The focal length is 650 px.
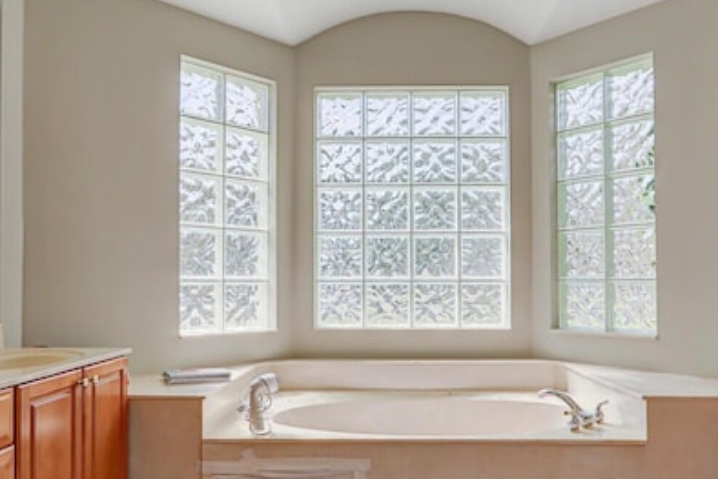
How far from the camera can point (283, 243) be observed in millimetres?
3732

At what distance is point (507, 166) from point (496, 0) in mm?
909

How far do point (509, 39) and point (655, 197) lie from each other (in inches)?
49.7

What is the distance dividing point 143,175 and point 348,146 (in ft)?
4.05

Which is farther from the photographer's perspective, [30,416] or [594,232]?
[594,232]

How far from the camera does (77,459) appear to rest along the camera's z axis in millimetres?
2147

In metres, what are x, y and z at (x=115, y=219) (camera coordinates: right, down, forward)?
(-1.12, -0.09, 3.02)

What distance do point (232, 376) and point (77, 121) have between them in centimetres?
134

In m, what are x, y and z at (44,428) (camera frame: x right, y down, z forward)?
(-0.94, 0.57, 1.96)

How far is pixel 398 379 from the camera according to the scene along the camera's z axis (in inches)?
139

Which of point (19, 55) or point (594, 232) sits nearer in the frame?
point (19, 55)

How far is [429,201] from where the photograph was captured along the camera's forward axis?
151 inches

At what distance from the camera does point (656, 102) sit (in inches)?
127

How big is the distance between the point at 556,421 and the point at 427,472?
0.91 m

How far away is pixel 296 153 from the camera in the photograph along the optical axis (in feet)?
12.6

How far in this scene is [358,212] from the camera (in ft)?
12.6

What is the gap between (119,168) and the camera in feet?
10.00

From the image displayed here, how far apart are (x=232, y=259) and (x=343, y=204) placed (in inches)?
28.8

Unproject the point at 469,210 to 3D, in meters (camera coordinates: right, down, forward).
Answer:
(0.64, -0.17, 3.82)

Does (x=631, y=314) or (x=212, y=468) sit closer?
(x=212, y=468)

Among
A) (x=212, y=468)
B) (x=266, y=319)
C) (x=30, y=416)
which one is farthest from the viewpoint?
(x=266, y=319)

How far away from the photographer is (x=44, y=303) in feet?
9.14

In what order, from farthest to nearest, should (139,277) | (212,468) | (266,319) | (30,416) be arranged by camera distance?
(266,319), (139,277), (212,468), (30,416)
